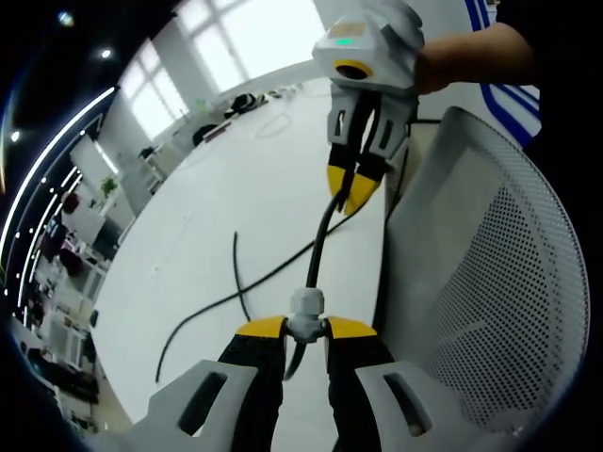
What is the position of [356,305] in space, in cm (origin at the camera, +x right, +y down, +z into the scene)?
(7.8, 11.7, 27.1)

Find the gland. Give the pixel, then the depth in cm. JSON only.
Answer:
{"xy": [306, 312], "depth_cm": 10.6}

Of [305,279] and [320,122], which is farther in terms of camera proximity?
[320,122]

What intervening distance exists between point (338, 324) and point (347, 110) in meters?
0.175

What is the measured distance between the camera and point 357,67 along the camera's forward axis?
0.324 feet

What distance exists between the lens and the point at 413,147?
5.343 ft

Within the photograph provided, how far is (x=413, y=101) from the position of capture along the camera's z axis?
0.121 meters

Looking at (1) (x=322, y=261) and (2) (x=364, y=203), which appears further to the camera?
(1) (x=322, y=261)

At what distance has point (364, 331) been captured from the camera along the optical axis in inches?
3.33

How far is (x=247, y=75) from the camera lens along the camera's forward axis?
1.862 meters

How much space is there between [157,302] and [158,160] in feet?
10.459

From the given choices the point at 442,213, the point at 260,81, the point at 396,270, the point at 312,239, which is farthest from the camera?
the point at 260,81

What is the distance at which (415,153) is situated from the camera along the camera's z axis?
156.8 centimetres

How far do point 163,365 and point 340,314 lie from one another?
0.411 m

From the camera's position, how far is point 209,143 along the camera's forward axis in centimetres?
108.4

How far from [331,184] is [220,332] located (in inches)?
12.57

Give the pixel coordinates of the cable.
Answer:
(321, 240)

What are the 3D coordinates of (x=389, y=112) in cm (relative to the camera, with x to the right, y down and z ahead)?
(7.3, -9.7, 13.8)

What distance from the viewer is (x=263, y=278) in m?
0.350
